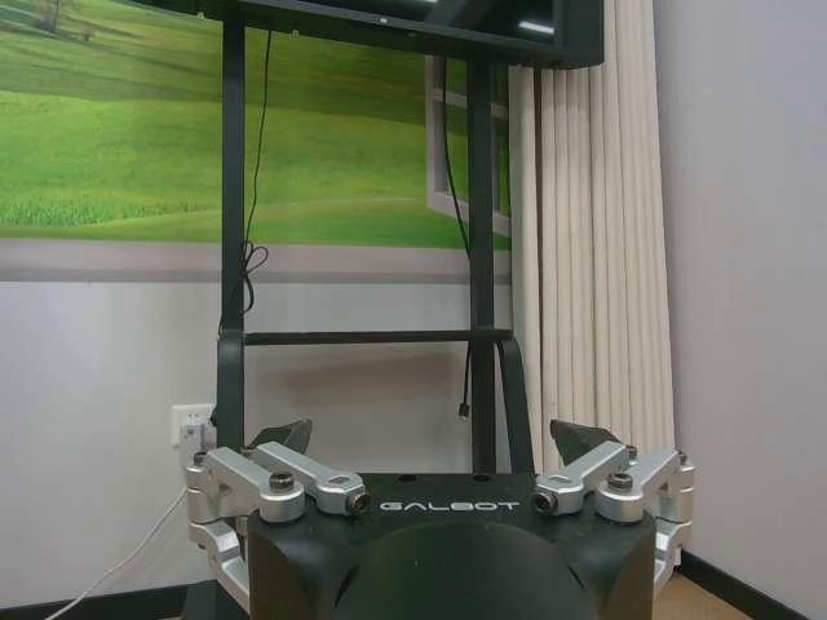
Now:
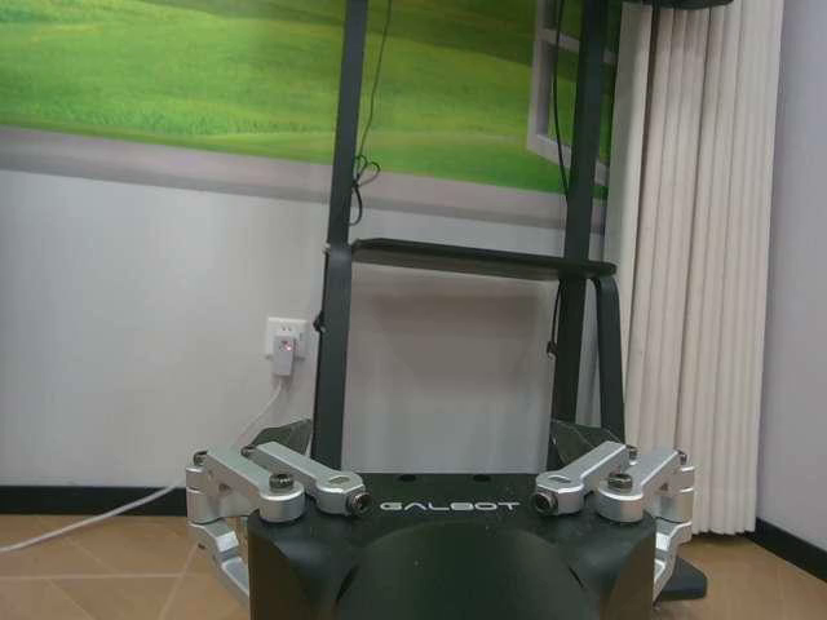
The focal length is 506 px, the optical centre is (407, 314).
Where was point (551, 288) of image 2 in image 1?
[462, 347]
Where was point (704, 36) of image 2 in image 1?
[585, 92]
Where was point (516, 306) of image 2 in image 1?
[430, 366]
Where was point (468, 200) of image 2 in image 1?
[372, 265]
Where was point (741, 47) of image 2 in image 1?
[620, 99]
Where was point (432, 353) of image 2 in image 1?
[348, 422]
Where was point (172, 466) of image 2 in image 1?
[81, 579]
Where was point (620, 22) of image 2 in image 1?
[507, 79]
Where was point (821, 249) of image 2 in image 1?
[711, 289]
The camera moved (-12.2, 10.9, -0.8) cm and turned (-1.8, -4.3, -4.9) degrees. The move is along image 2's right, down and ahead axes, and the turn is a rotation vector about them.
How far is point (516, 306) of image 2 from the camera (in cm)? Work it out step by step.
Match in image 1: (430, 366)
Lens distortion: small
Without the rotation = (430, 366) rotated by (1.8, 4.3, 4.9) degrees = (464, 354)
Disparity in x = 464 − 516 = -52 px
Pixels from centre = 464 − 407 = 57 px
Depth = (focal length × move right − pixels from centre × move ahead) / disparity = (506 × (-12.2) − 57 × (-0.8)) / (-52) = (-6173.2 − (-45.6)) / (-52) = -6127.6 / (-52) = 117.8 cm
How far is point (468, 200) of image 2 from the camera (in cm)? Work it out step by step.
Match in image 1: (372, 265)
Lens distortion: small
Without the rotation = (372, 265) rotated by (1.8, 4.3, 4.9) degrees = (415, 248)
Disparity in x = 415 − 468 = -53 px
Pixels from centre = 415 − 407 = 8 px
Depth = (focal length × move right − pixels from centre × move ahead) / disparity = (506 × (-12.2) − 8 × (-0.8)) / (-53) = (-6173.2 − (-6.4)) / (-53) = -6166.8 / (-53) = 116.4 cm
